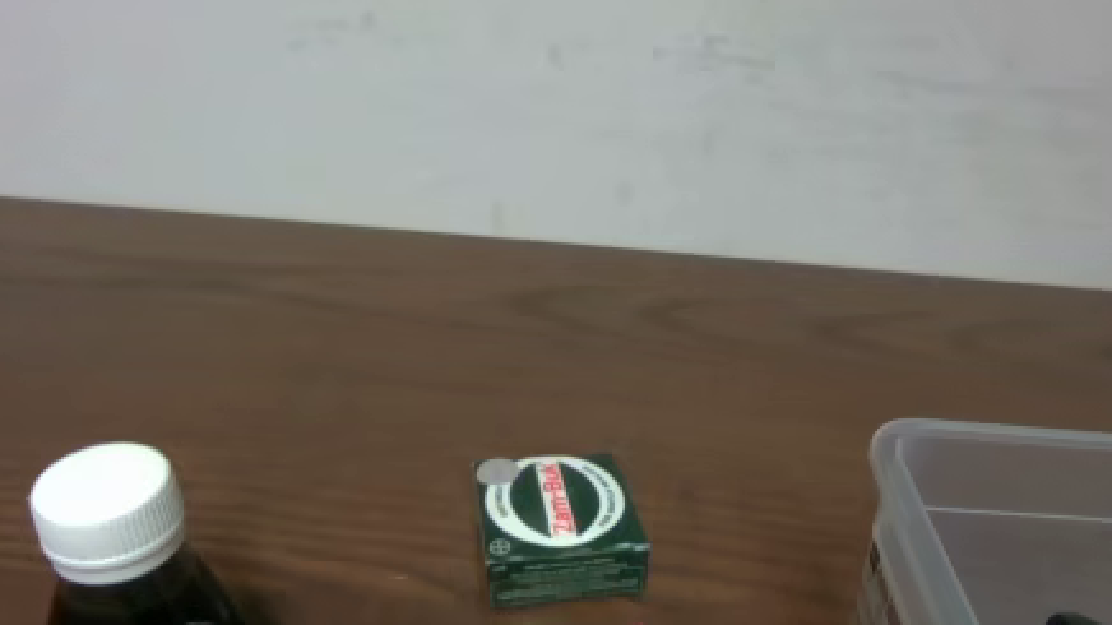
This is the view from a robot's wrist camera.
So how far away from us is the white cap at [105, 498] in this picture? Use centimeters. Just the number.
19.4

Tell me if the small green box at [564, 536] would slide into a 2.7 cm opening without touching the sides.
No

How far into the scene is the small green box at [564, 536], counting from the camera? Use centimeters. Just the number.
32.1

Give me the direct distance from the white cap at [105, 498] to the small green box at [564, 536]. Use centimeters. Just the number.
16.5

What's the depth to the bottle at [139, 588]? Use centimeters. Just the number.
20.1

